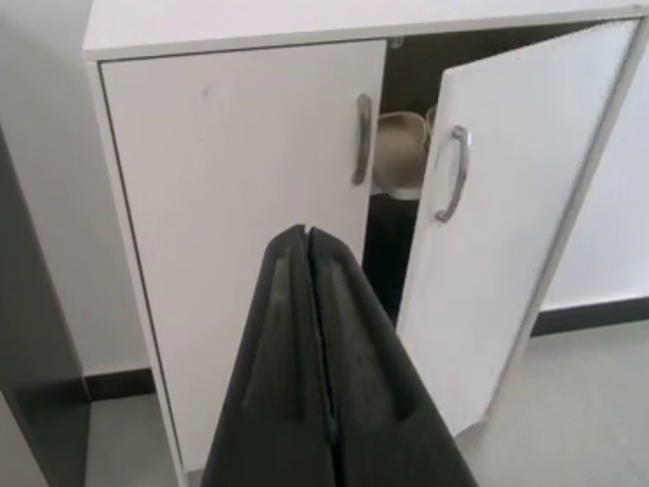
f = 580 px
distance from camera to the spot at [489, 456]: 42.8 in
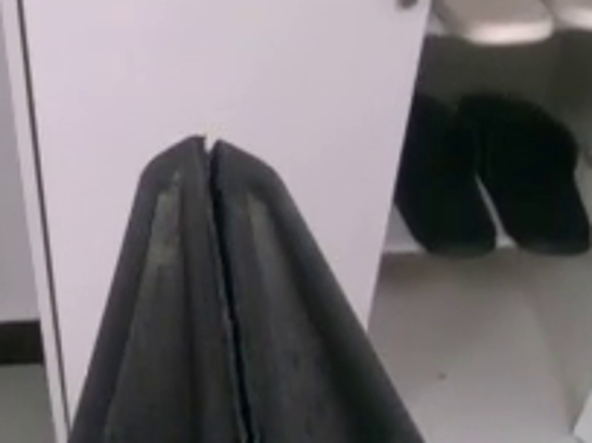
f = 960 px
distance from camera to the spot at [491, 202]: 35.1 in
